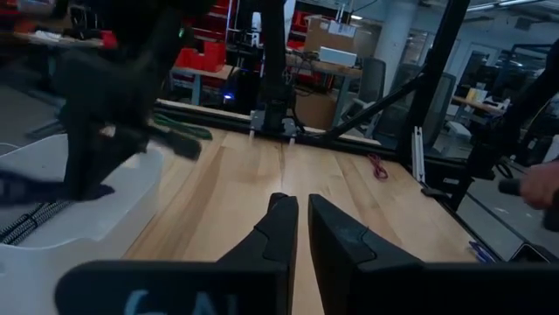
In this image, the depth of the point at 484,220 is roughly 2.34m.
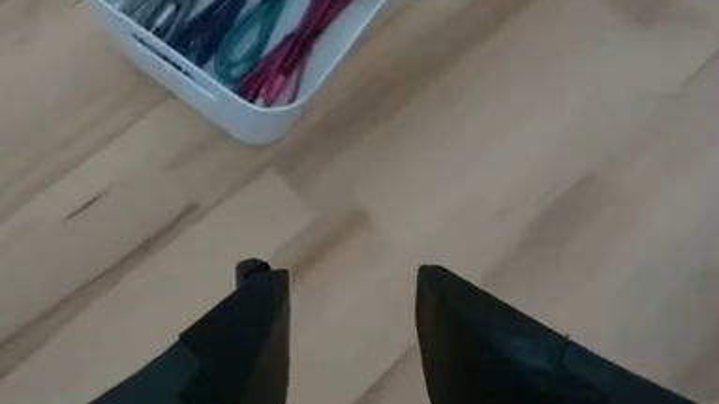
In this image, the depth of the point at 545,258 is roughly 0.40m.
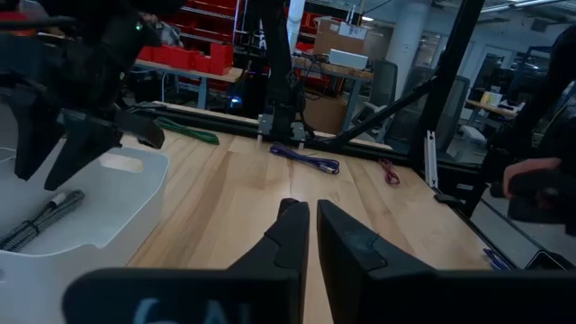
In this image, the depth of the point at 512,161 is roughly 0.77m.
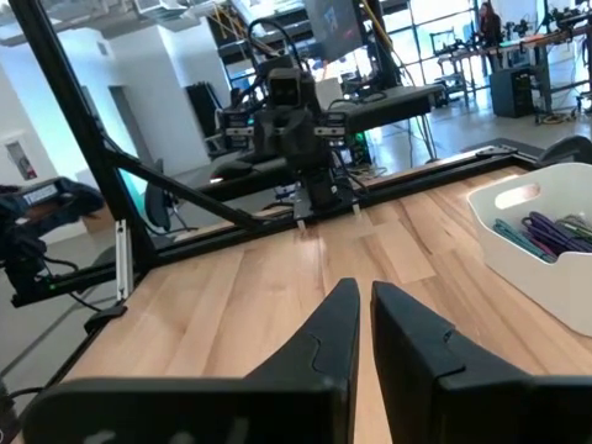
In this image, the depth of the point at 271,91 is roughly 0.59m.
